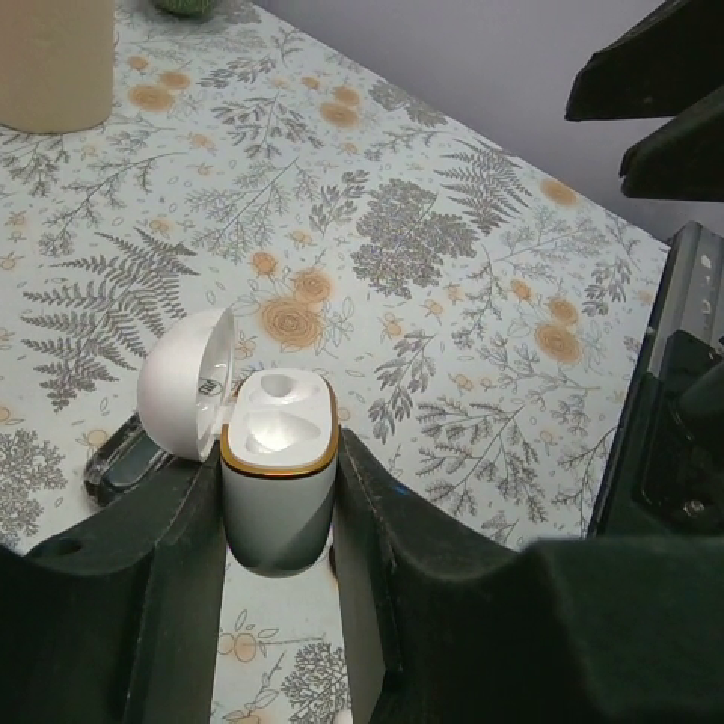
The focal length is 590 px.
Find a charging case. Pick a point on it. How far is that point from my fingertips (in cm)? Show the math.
Where the fingertips would meet: pixel (281, 439), depth ~ 14.9 cm
Charging case: pixel (273, 426), depth ~ 11.9 cm
Ahead = object depth - fingertip depth = 11.9 - 14.9 = -3.0 cm
Right of the fingertips ~ -0.1 cm
Down from the fingertips ~ -0.6 cm
Total distance = sqrt(ahead**2 + right**2 + down**2) = sqrt((-3.0)**2 + (-0.1)**2 + (-0.6)**2) = 3.1 cm
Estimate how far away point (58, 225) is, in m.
0.410
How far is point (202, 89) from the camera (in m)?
0.551
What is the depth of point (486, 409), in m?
0.410
